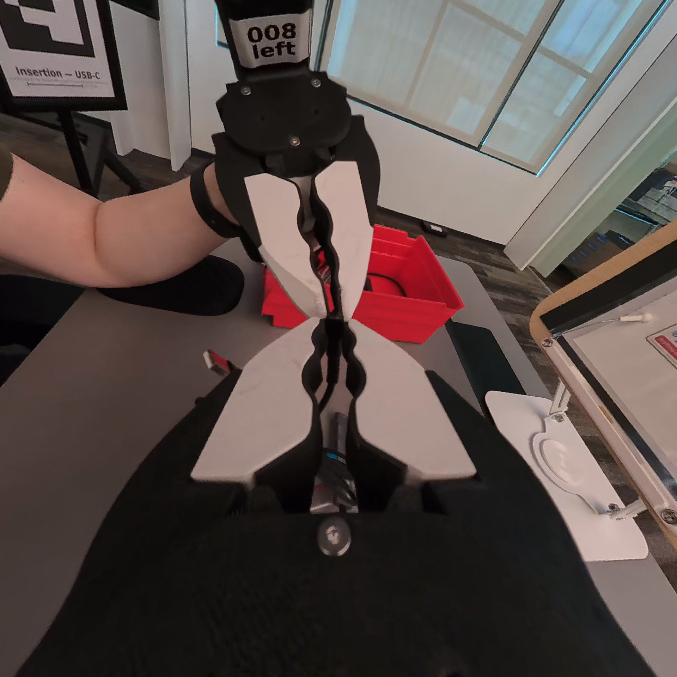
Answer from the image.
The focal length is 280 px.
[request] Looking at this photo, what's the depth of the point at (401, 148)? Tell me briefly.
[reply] Maybe 2.51 m.
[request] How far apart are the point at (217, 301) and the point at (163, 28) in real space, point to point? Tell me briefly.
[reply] About 2.29 m.
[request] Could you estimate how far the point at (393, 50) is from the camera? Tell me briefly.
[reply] Roughly 2.12 m.
